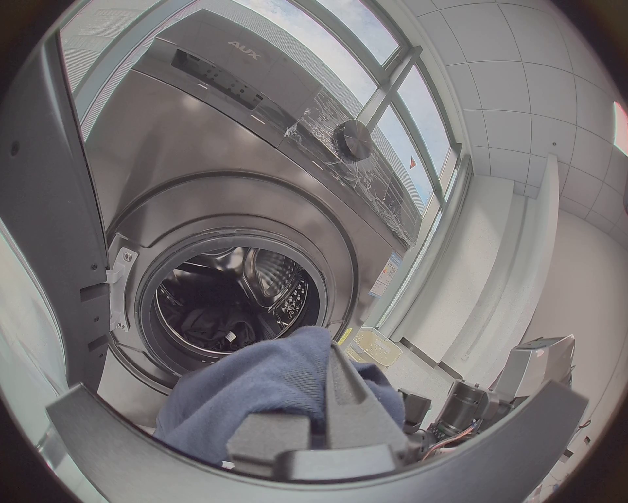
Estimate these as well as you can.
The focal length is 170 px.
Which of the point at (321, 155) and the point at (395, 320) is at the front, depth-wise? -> The point at (321, 155).
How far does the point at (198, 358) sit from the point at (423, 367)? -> 2227 mm.
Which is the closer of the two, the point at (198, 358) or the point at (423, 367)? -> The point at (198, 358).
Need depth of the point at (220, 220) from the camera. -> 185 mm.
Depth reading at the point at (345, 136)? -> 194 mm.
